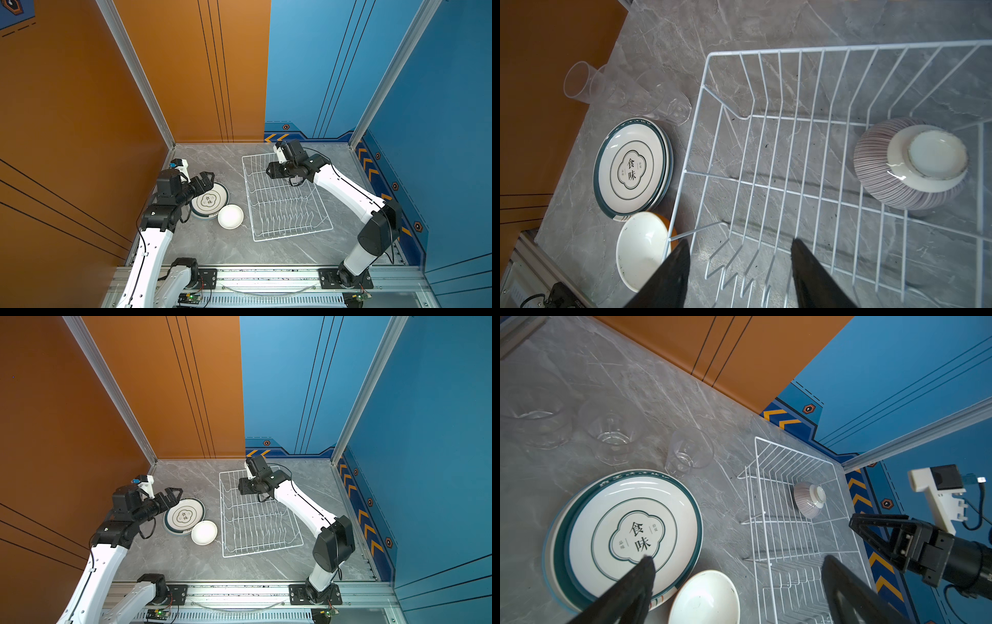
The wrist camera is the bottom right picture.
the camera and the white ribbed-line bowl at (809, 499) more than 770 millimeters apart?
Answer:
No.
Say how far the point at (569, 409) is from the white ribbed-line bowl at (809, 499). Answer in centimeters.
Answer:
58.7 centimeters.
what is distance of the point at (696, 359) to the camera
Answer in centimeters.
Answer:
50.8 centimeters.
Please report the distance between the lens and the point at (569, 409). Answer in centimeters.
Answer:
31.1 centimeters.
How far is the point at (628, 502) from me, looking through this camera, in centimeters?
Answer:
28.4 centimeters.
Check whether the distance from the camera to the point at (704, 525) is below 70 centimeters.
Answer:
Yes.
